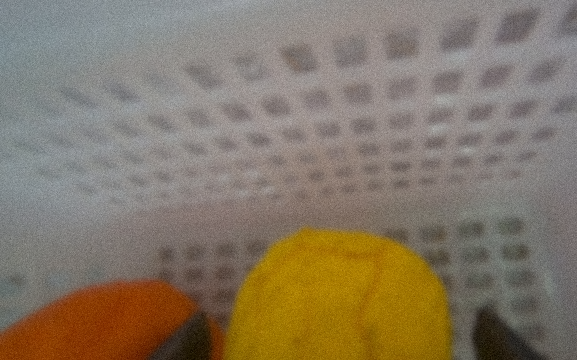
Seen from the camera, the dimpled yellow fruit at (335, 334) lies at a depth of 7.0 centimeters.
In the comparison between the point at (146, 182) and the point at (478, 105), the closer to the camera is the point at (478, 105).
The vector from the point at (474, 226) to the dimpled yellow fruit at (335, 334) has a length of 9.0 centimeters.
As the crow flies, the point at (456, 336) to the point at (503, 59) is 11.1 centimeters.
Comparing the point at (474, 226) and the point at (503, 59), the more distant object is the point at (474, 226).
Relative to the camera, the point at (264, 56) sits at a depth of 6.1 centimeters.
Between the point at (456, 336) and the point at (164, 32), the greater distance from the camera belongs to the point at (456, 336).
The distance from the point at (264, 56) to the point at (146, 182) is 7.9 centimeters.
